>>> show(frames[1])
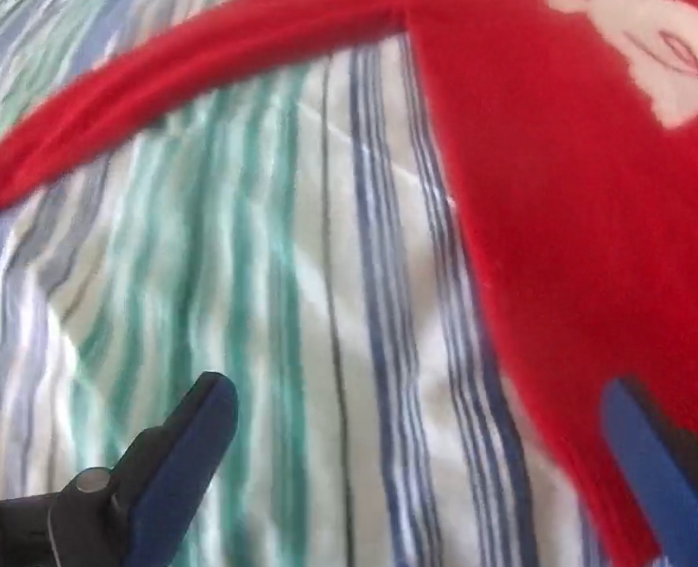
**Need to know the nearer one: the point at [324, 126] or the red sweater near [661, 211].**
the red sweater near [661, 211]

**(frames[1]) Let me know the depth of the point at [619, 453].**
0.095 meters

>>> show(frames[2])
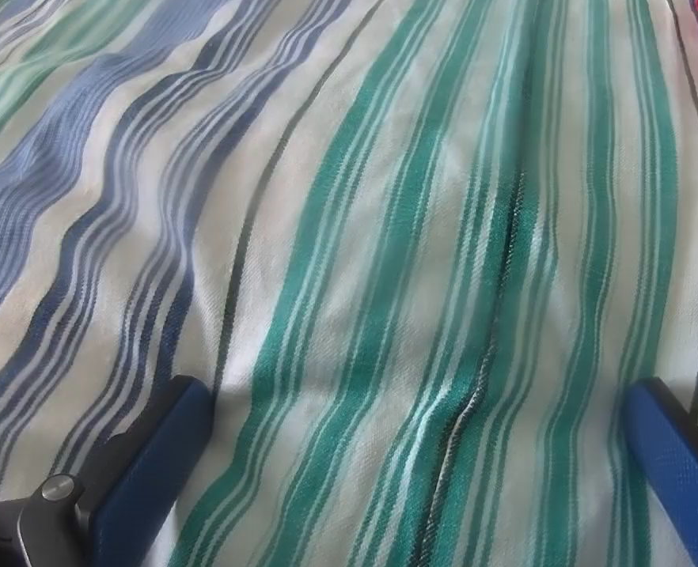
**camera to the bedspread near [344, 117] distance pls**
0.121 meters

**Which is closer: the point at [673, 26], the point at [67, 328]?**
the point at [67, 328]

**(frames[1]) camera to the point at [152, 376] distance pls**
0.170 meters

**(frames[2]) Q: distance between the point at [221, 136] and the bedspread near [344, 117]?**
0.034 meters

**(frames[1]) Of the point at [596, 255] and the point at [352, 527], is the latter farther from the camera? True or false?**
false

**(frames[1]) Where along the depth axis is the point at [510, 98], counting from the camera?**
0.207 meters

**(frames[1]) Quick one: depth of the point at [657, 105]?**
0.192 meters

